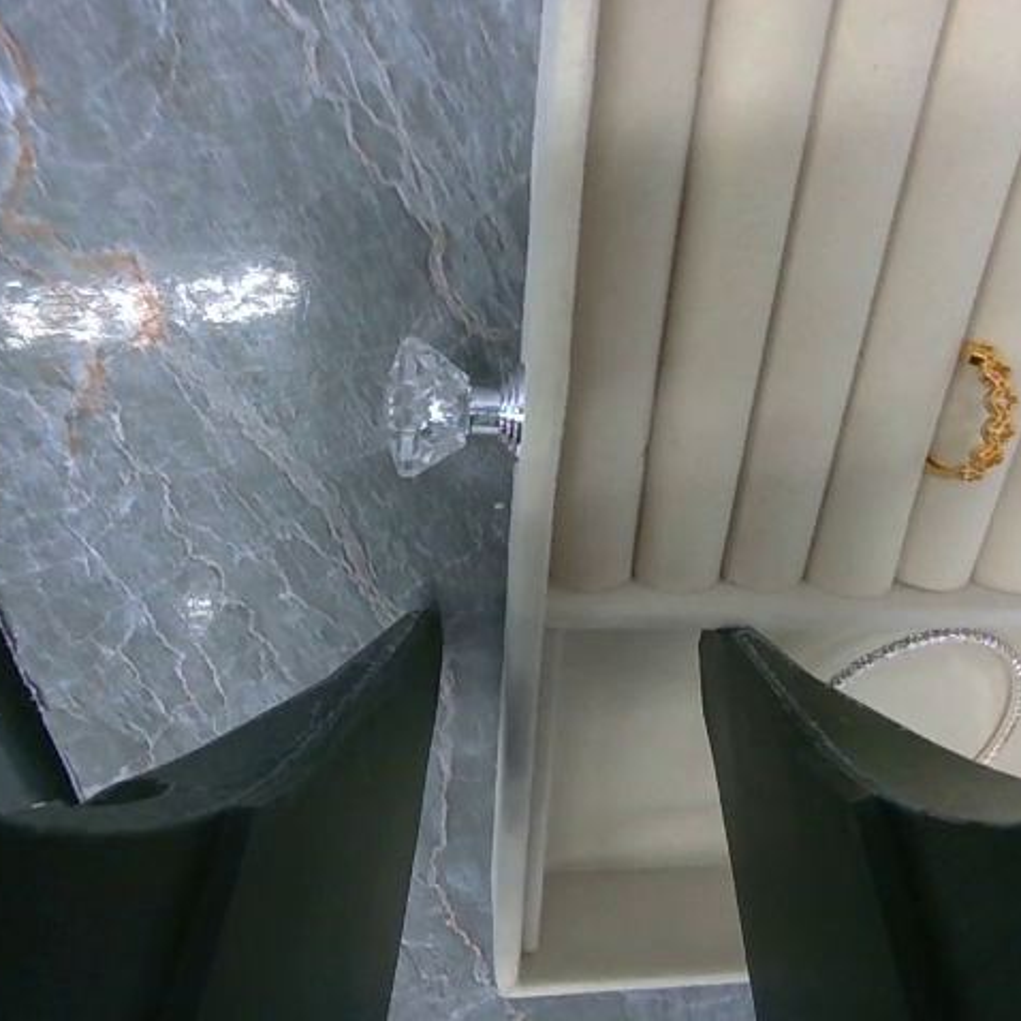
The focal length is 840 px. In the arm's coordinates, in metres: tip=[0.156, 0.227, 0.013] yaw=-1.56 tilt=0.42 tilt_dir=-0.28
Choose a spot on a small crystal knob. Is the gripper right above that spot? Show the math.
Small crystal knob: at (438, 411)
Where the gripper would land: (568, 627)
Gap right in the image ≈ -0.021 m
Gap up in the image ≈ 0.040 m
Image right, in the arm's axes = (cos(yaw), sin(yaw)) = (cos(-1.56), sin(-1.56)) = (0.011, -1.000)
Image up, in the arm's axes = (-sin(yaw), cos(yaw)) = (1.000, 0.011)
Move = gap right × image right + gap up × image up = -0.021 × (0.011, -1.000) + 0.040 × (1.000, 0.011) = (0.040, 0.021) m
Target = tip + move = (0.156, 0.227) + (0.040, 0.021) = (0.196, 0.248) m
Distance to move = √(0.040² + 0.021²) = 0.045 m
Lined up (within 0.02 m)? 0.045 ≥ 0.02, so no
